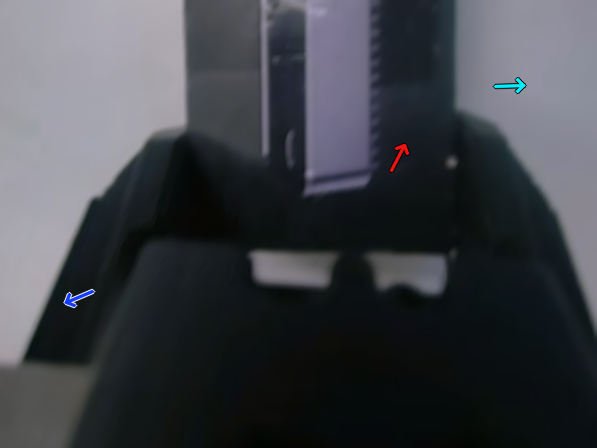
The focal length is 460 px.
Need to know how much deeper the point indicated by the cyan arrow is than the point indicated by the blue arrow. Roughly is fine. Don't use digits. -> Fifty-one millimetres.
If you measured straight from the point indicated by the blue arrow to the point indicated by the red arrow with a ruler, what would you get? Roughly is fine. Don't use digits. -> Sixty-six millimetres.
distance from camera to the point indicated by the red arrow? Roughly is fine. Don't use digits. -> Ninety-three millimetres.
